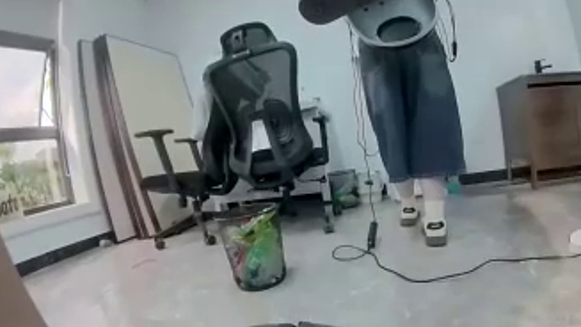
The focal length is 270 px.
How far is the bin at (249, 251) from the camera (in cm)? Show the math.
True size ~ 21.5 cm
Opposite edges: (224, 250), (282, 244)
Size in pixels = sqrt((282 - 224)**2 + (250 - 244)**2) = 58 px
Depth = focal length * true size / size in pixels = 270 * 21.5 / 58 = 100.1 cm
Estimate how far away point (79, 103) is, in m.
1.995
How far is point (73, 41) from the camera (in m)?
1.908
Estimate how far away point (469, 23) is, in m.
1.860
